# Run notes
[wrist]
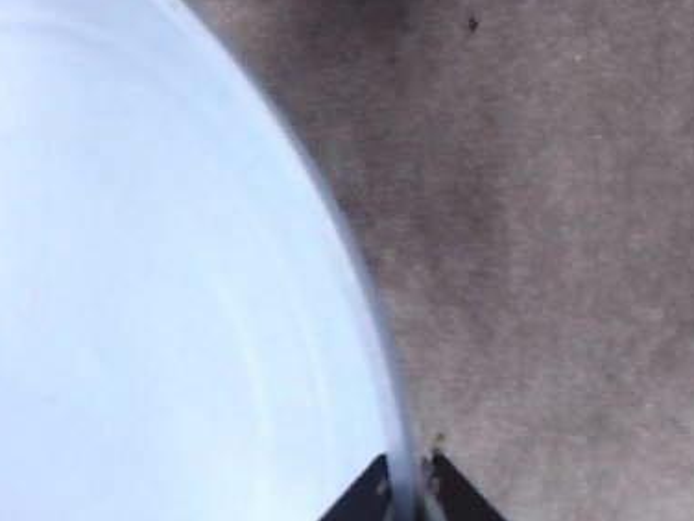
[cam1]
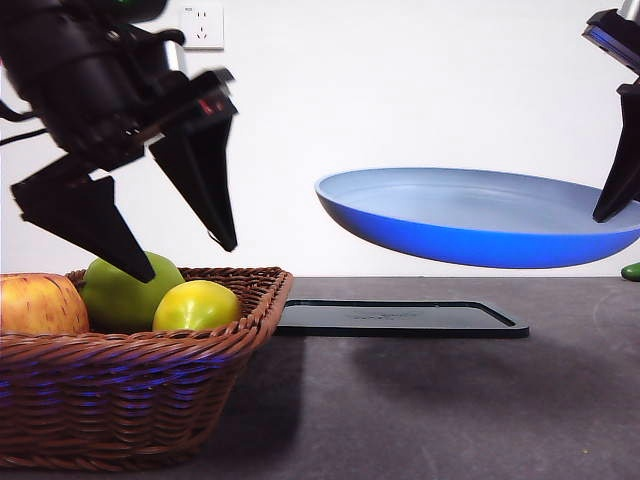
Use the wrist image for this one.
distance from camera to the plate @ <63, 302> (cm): 19
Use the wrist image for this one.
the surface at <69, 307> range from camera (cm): 19
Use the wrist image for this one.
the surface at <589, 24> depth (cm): 24
